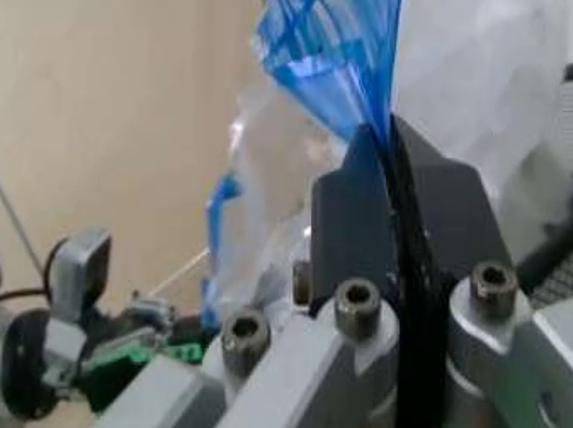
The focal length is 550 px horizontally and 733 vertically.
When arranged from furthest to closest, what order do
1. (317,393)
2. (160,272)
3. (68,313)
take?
(160,272) > (68,313) > (317,393)

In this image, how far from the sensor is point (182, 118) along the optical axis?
232.4 cm

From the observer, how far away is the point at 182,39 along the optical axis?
89.23 inches

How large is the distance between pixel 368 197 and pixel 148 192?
233.1 centimetres

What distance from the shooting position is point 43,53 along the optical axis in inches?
88.62

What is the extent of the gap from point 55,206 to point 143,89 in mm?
520

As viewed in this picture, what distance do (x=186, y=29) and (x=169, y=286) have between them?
799 millimetres

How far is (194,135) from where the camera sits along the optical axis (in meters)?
2.338

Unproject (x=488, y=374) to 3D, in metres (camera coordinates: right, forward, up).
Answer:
(0.032, 0.088, -0.019)

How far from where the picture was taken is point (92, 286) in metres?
0.447

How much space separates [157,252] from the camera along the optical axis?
2.413 meters

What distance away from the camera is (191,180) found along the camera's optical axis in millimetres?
2370

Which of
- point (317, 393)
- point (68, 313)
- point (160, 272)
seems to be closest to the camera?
point (317, 393)

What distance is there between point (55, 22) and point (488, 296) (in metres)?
2.420

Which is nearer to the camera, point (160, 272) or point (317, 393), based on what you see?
point (317, 393)

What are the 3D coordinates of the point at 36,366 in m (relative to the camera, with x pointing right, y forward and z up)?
(-0.195, 0.455, -0.088)

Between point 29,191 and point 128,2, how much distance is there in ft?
2.338

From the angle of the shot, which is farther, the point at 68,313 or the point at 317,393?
the point at 68,313

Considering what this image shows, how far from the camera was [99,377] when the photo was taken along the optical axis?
42.7cm

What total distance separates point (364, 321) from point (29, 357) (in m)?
0.430

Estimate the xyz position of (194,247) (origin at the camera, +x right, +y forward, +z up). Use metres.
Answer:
(-0.387, 2.407, -0.101)

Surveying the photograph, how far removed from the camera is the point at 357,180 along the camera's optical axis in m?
0.122
